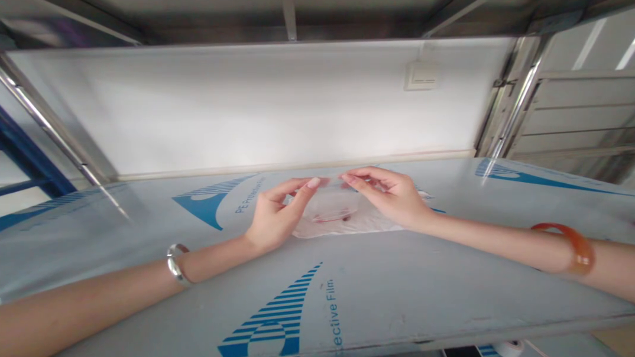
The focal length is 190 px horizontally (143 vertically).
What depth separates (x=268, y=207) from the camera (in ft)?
0.691

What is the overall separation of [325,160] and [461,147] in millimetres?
490

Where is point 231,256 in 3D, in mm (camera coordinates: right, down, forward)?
(-89, 108, 200)

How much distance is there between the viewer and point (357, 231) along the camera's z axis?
0.258 metres

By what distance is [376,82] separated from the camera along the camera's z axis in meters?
0.548

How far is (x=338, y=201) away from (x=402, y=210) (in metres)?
0.149

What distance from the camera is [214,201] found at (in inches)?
15.32

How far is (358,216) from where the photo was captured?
0.293 meters

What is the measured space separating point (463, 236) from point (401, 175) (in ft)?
0.344

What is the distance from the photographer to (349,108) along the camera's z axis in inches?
22.59

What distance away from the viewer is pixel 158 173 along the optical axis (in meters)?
0.583

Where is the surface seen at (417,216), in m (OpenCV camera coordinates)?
(0.110, 0.056, 0.204)

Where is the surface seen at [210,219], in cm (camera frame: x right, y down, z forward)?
(-17.6, 9.2, 32.1)

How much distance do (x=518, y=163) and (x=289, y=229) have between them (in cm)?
68.1

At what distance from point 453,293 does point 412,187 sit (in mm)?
133

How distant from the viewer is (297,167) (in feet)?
2.054

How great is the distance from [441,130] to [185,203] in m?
0.773

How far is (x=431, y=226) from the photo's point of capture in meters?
0.201
